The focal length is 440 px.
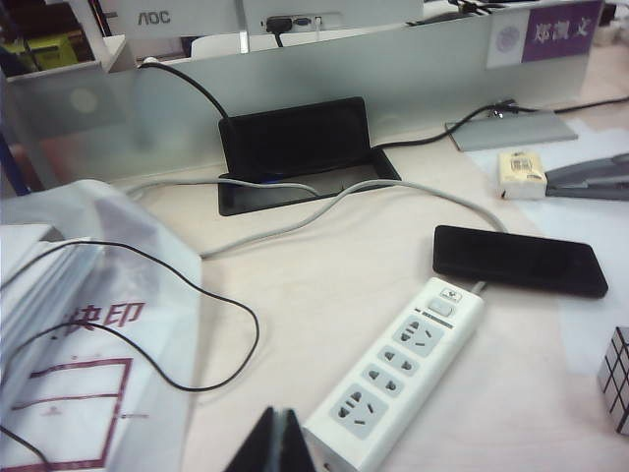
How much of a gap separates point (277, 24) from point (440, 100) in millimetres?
304

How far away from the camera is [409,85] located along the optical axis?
0.713 m

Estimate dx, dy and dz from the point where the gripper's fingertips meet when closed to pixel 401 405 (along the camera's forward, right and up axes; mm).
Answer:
(247, 69, -91)

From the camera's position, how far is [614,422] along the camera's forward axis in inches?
13.66

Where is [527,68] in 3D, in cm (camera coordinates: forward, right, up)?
(73.2, 33.3, 27.5)

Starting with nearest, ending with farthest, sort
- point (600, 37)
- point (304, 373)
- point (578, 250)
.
1. point (304, 373)
2. point (578, 250)
3. point (600, 37)

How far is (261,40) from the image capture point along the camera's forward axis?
31.18 inches

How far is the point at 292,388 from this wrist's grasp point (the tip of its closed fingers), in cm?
32.2

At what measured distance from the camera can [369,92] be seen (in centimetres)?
70.9

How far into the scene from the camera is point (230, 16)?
2.533ft

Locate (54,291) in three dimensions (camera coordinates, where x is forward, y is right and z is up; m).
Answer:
(0.428, -0.256, -0.052)

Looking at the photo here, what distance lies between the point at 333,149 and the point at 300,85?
0.358ft

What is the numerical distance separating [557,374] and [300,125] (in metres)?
0.480

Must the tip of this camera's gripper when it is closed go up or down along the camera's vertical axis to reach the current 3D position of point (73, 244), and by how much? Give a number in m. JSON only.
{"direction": "up", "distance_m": 0.031}

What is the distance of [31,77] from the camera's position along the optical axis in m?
0.599

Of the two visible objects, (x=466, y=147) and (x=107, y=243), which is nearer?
(x=107, y=243)

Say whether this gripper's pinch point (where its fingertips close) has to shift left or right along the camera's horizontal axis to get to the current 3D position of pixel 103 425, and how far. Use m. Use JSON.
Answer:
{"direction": "left", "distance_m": 0.167}

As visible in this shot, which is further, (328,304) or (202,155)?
(202,155)

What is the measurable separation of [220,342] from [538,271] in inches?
13.07

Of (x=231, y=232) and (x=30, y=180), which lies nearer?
(x=231, y=232)

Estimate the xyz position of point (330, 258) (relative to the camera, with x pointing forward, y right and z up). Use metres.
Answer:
(0.531, 0.009, -0.025)

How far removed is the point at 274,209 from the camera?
2.025 feet

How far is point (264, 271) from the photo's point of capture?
52.3cm

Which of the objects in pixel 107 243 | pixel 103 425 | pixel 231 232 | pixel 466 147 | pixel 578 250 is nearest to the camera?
pixel 103 425

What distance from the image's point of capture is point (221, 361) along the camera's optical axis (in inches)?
16.92

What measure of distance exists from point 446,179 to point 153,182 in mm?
441
